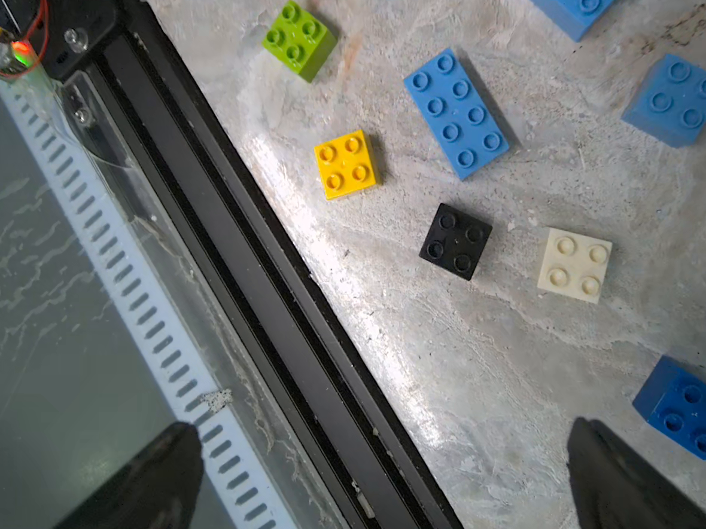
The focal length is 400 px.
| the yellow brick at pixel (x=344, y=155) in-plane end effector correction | Left 21 millimetres, then up 9 millimetres. |
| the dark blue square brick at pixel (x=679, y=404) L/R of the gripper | Right. |
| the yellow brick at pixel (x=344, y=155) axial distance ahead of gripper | 167 millimetres. |
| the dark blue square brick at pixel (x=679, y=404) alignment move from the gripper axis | Right 151 millimetres, then down 84 millimetres. |
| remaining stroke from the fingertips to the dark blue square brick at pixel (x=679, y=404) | 81 millimetres. |
